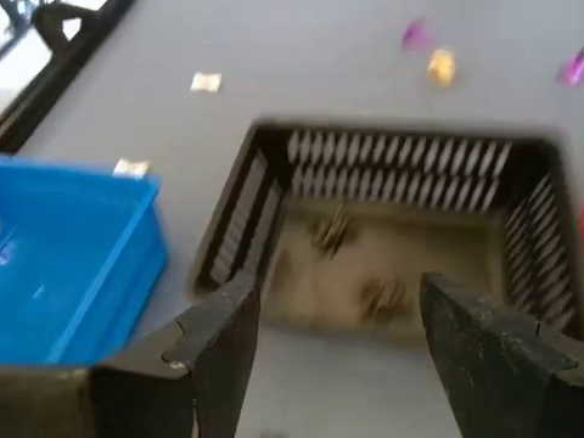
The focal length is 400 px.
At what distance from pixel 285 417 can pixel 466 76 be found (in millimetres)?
272

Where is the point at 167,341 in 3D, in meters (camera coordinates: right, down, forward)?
(-0.021, 0.021, 0.067)

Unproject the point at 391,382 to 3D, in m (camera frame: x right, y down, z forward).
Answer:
(0.047, 0.078, 0.185)

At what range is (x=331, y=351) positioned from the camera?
19.8cm

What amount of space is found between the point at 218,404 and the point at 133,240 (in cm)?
13.5

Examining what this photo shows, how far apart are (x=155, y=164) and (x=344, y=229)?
6.09 inches

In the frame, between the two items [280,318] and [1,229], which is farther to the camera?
[1,229]

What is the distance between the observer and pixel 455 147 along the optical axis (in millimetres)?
201

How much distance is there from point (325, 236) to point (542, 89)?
7.75 inches

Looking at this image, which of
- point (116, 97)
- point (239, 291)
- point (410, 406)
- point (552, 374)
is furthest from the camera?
point (116, 97)

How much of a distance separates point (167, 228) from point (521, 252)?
20.6cm

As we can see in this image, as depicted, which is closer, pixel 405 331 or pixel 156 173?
pixel 405 331

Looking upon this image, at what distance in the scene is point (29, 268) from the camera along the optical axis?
0.830ft

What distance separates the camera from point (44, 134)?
0.338 m

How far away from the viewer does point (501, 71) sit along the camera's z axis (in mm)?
298

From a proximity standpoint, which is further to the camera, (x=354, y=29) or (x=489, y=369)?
(x=354, y=29)

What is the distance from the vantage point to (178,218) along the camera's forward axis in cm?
26.2

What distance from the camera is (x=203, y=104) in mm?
329

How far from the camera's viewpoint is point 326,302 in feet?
0.692

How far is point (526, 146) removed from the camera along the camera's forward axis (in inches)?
7.50

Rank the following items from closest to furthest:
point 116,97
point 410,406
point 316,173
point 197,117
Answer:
point 410,406 → point 316,173 → point 197,117 → point 116,97

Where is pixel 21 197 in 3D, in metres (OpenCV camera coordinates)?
(-0.173, -0.014, 0.250)

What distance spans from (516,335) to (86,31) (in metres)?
0.473
